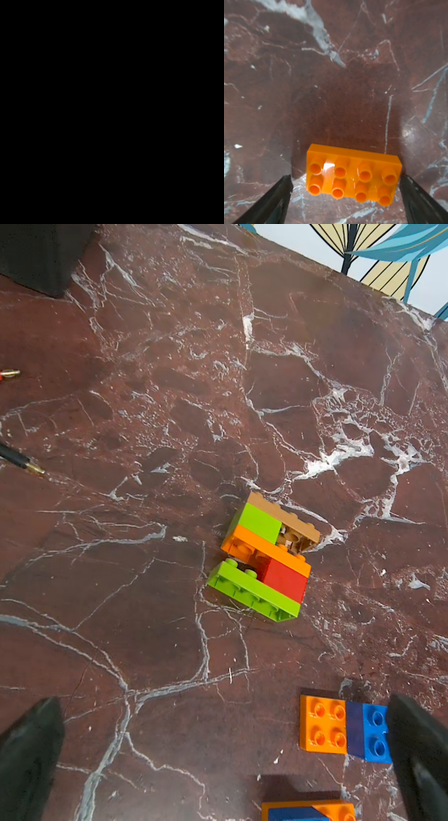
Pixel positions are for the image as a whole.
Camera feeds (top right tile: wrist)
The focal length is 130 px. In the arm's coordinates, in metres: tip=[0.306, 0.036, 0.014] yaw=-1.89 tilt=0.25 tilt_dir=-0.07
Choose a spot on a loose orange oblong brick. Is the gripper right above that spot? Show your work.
Loose orange oblong brick: pixel (353, 172)
Where the gripper would land: (345, 181)
Error right in the picture ≈ 0.005 m
Error up in the picture ≈ 0.012 m
Picture right, in the arm's axes = (cos(yaw), sin(yaw)) = (cos(-1.89), sin(-1.89)) = (-0.314, -0.949)
Picture up, in the arm's axes = (-sin(yaw), cos(yaw)) = (0.949, -0.314)
Move = error right × picture right + error up × picture up = 0.005 × (-0.314, -0.949) + 0.012 × (0.949, -0.314) = (0.010, -0.009) m
Goal = tip + move = (0.306, 0.036) + (0.010, -0.009) = (0.316, 0.027) m
Distance to move = √(0.010² + (-0.009)²) = 0.013 m
Lined up (within 0.02 m)? 0.013 < 0.02, so yes
